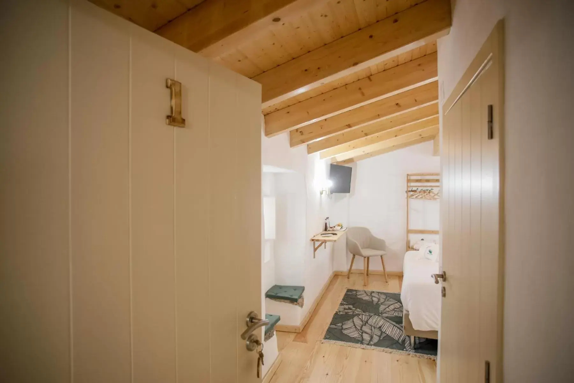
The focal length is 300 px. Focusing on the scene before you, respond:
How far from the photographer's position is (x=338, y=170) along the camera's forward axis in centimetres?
558

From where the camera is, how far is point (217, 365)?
1.11 m

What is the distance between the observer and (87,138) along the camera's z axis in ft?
2.35

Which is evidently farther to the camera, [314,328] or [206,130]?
[314,328]

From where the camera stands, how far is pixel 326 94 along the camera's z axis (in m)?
2.64

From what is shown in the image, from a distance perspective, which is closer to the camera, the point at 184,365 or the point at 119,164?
the point at 119,164

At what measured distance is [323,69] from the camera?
1.94 meters

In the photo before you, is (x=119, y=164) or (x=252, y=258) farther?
(x=252, y=258)

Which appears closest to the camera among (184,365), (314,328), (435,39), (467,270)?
(184,365)

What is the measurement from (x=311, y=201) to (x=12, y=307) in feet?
12.6

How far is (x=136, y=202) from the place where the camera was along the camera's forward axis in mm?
830

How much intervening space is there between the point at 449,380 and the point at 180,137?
169 cm

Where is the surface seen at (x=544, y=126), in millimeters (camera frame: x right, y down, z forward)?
(562, -142, 658)

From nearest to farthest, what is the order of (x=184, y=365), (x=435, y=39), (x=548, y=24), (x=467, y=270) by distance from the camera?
(x=548, y=24) → (x=184, y=365) → (x=467, y=270) → (x=435, y=39)

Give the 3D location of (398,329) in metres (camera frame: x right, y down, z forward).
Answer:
(1.35, 1.66, 3.63)

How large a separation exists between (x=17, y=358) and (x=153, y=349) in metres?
0.34

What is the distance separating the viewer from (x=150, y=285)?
0.87 m

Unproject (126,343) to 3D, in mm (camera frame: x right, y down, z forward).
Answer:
(-436, 411, 817)

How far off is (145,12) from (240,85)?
21.3 inches

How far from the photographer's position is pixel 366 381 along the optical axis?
2635mm

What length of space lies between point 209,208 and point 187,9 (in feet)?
3.20

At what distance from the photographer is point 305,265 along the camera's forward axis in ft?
12.9

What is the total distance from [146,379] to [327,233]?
4147mm
